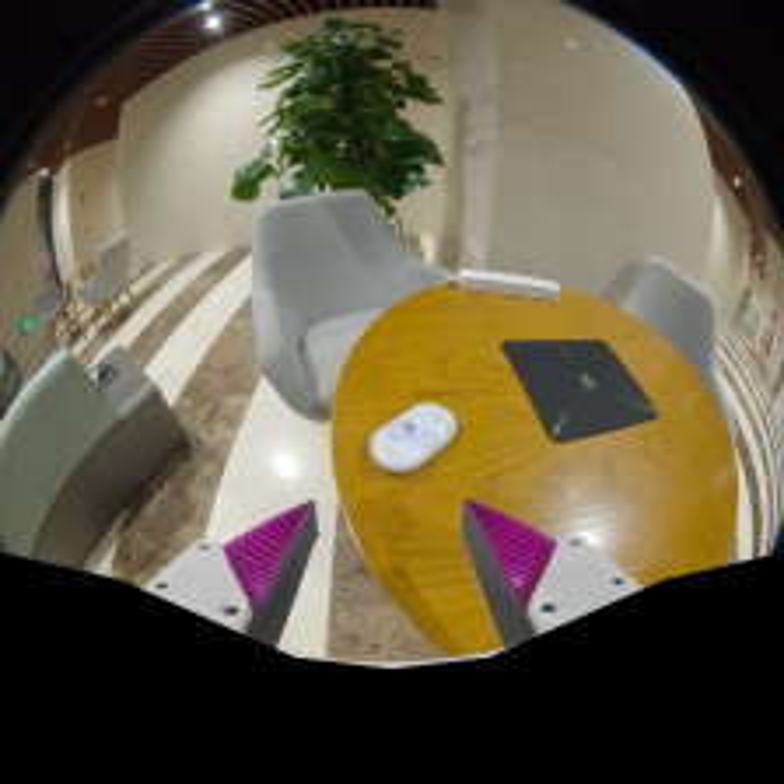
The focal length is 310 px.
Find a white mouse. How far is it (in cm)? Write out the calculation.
Pixel: (407, 442)
Edge pixels: (400, 419), (425, 456)
Size in pixels = √((425 - 400)² + (456 - 419)²) = 45 px
Actual size ≈ 4.8 cm
Distance = focal length · actual size / size in pixels = 310 · 4.8 / 45 = 33.1 cm
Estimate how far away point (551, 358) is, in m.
0.443
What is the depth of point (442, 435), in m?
0.320
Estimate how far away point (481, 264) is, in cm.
105.4
